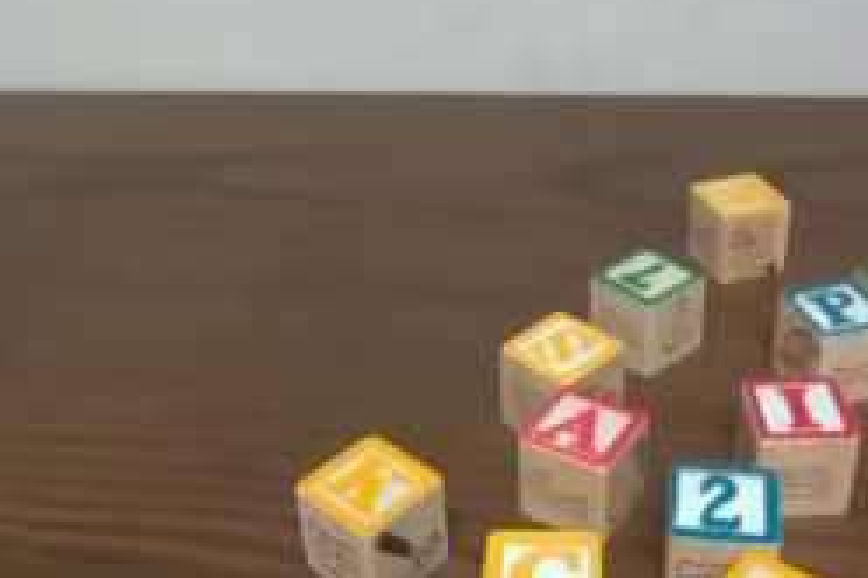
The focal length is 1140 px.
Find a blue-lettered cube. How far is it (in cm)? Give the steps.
Position in the image: (726, 499)
Edge pixels: (666, 539), (782, 539)
Span in pixels = 782 - 666 = 116 px
Real span ≈ 2.9 cm
Distance = focal length × real span / span in pixels = 1140 × 2.9 / 116 = 28.5 cm
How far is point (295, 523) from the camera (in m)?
0.341
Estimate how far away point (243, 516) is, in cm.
34.4
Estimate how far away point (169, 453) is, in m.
0.371
